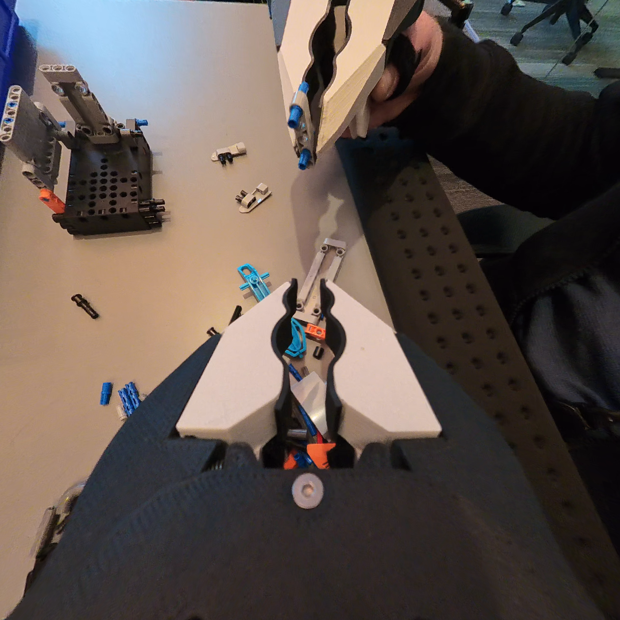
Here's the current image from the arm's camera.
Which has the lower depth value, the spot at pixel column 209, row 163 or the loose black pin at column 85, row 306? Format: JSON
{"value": "loose black pin at column 85, row 306"}
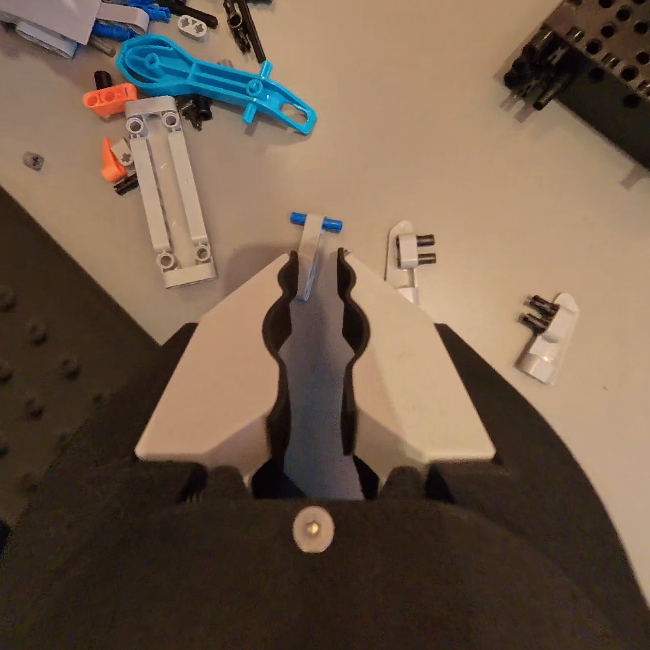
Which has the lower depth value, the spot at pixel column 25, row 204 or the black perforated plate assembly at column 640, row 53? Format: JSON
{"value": "black perforated plate assembly at column 640, row 53"}
